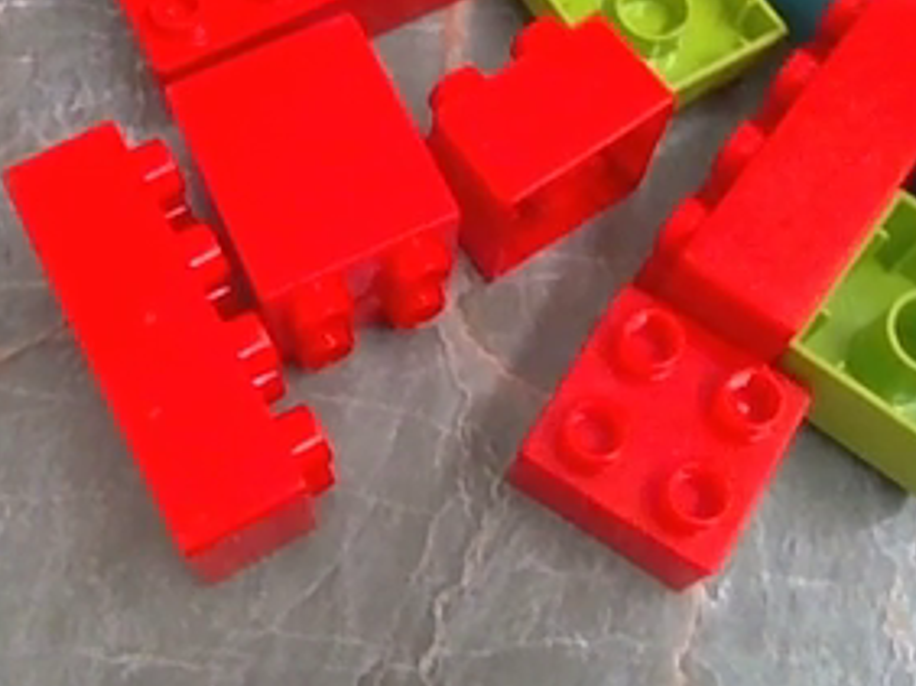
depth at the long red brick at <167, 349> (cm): 18.0
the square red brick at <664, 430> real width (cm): 3.1
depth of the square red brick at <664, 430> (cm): 18.3
